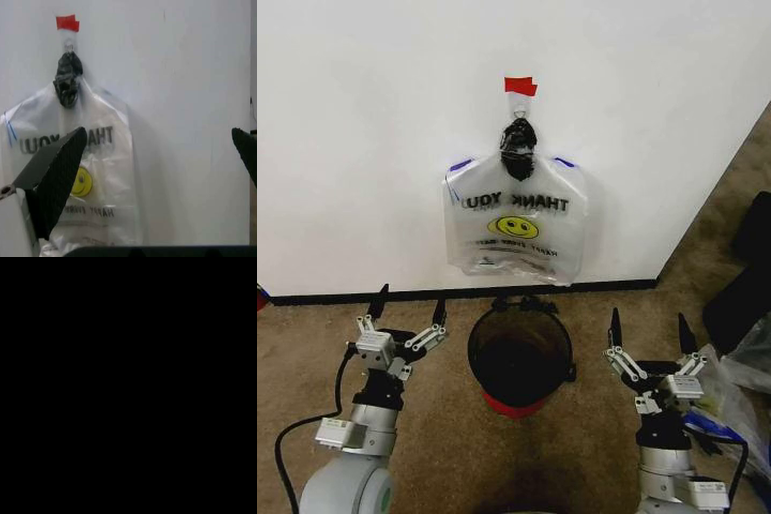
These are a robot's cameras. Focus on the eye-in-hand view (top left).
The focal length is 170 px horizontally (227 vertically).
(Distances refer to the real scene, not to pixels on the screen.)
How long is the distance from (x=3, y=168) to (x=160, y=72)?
0.44 metres

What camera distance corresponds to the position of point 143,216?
51.4cm

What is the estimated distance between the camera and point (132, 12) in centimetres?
46.8

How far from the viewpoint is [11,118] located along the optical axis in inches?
17.42

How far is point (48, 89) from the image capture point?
0.46m

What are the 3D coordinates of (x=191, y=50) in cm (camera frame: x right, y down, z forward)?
(17.5, -16.3, 47.4)

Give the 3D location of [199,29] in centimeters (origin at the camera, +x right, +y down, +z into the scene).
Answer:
(19.6, -20.7, 46.9)

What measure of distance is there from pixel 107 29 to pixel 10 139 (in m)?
0.32

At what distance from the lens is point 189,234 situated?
0.52m

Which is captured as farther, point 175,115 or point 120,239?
point 175,115

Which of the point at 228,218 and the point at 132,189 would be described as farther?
the point at 228,218

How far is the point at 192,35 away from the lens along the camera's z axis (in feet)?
1.54

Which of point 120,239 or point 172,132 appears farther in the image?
point 172,132

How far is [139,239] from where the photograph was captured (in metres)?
0.41

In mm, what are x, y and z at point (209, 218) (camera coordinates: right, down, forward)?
(251, 208, 513)

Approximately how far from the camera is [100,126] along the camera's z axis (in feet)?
1.42

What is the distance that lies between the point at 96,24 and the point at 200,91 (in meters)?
0.32

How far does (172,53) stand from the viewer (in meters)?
0.47

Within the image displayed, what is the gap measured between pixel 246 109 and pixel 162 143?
26.0cm

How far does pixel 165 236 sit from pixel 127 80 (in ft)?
1.20

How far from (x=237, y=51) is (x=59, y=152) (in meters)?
0.54
